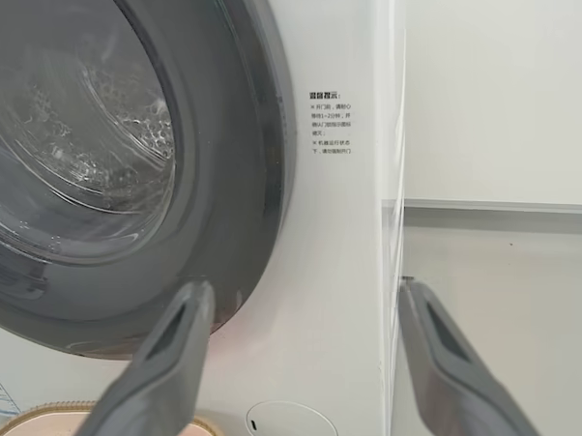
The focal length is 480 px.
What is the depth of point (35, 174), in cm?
47.1
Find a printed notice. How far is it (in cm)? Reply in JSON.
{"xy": [332, 124], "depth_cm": 32.6}
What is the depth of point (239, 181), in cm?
32.0
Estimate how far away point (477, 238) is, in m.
0.986
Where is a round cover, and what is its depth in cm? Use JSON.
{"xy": [291, 427], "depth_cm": 53.3}
